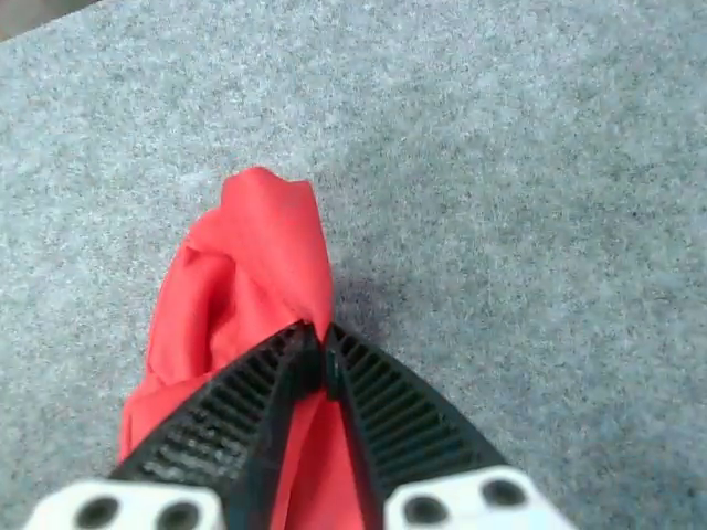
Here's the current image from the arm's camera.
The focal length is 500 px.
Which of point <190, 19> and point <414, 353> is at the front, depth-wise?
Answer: point <414, 353>
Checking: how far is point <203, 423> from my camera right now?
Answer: 9.4 centimeters
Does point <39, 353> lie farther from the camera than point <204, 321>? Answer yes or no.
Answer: yes
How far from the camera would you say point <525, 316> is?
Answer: 19.9 centimeters
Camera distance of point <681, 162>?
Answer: 19.8 centimeters
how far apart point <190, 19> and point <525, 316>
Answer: 21.1 centimeters
